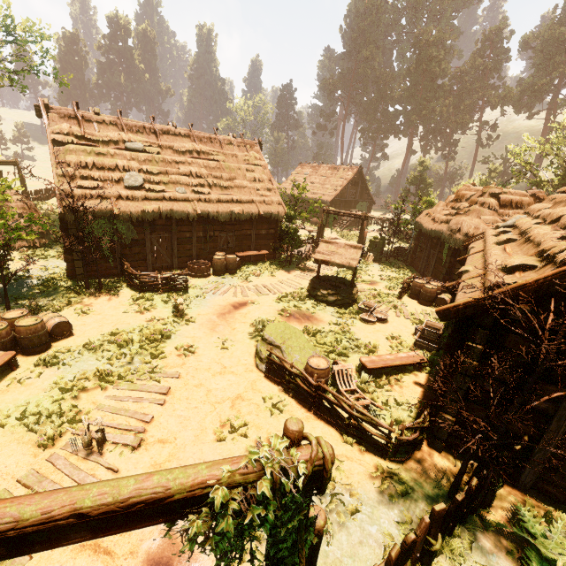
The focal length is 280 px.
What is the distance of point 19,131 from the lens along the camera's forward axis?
233 feet

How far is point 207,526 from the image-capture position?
2207 mm

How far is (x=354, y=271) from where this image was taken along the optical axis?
42.6ft

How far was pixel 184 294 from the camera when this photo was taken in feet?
45.1

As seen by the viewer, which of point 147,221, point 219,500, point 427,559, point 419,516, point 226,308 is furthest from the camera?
point 147,221

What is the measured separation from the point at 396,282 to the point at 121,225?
1609 centimetres

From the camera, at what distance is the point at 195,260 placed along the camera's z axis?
54.0ft

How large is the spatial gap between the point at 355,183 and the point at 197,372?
35720 millimetres

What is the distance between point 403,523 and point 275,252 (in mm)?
16716

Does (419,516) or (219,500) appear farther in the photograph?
(419,516)

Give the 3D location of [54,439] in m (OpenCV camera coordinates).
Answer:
(-4.94, 3.37, 6.11)

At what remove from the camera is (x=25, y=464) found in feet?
18.5

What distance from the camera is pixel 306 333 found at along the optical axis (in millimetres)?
11234

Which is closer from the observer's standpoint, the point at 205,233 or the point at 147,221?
the point at 147,221

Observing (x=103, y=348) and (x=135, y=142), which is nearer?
(x=103, y=348)

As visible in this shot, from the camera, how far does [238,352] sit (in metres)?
9.74

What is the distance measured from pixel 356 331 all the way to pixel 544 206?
8.81 m

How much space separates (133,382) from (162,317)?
377 cm

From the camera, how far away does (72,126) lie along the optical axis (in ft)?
46.8

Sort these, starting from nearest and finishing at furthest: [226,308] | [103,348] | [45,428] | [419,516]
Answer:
1. [419,516]
2. [45,428]
3. [103,348]
4. [226,308]

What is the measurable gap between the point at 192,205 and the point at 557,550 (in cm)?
1723

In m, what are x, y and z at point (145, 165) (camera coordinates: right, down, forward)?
(-7.48, -6.38, 15.40)

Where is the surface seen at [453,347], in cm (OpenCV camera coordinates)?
(378, 142, 628)
